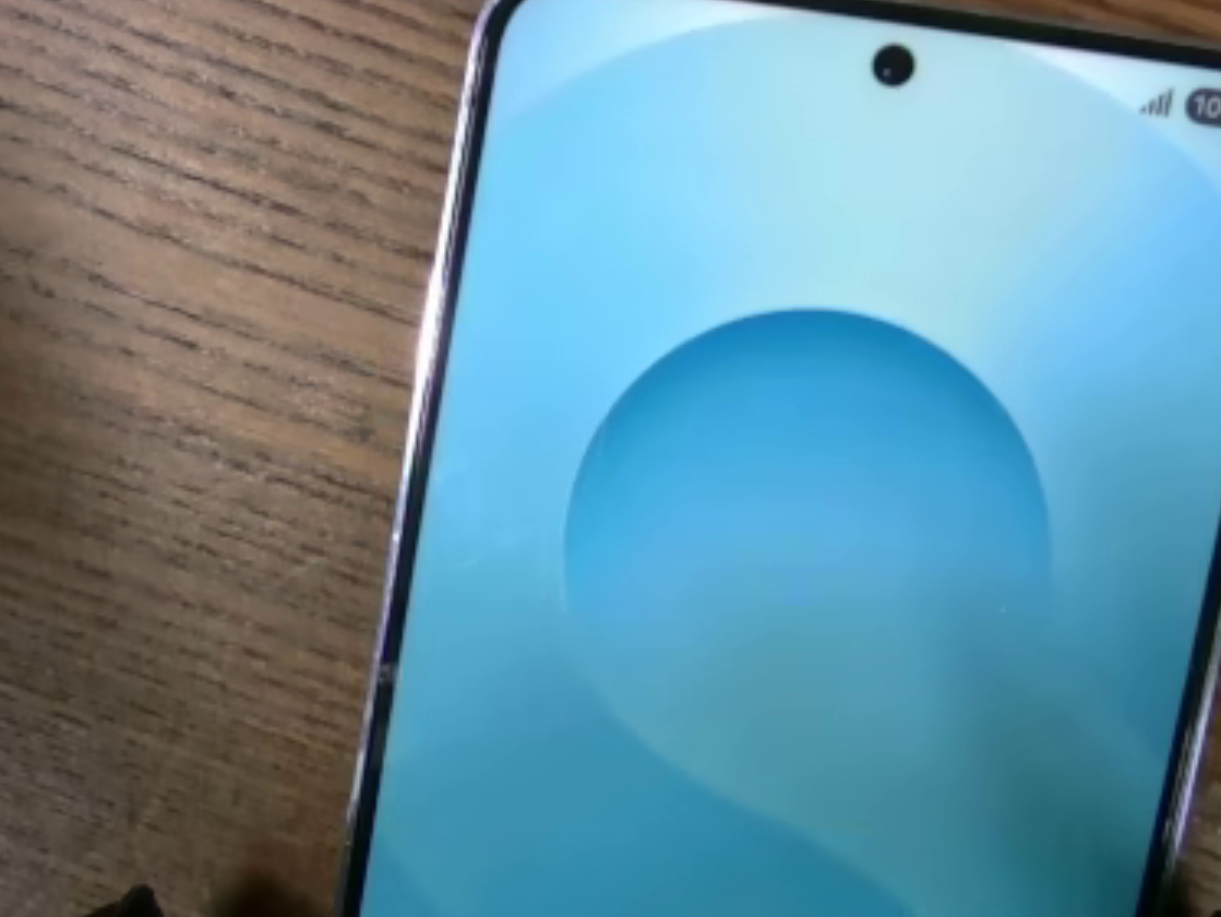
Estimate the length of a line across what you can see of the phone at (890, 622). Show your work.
True size ~ 7.2 cm
Edge pixels: (398, 548), (1210, 671)
Apparent size = sqrt((1210 - 398)**2 + (671 - 548)**2) = 821 px
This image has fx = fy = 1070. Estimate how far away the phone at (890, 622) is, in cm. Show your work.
Depth = focal length * true size / apparent size = 1070 * 7.2 / 821 = 9.4 cm
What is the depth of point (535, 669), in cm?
9.6
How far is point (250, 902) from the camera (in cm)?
10.3
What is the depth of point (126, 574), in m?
0.10
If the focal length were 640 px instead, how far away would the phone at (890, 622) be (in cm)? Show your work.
Depth = focal length * true size / apparent size = 640 * 7.2 / 821 = 5.6 cm
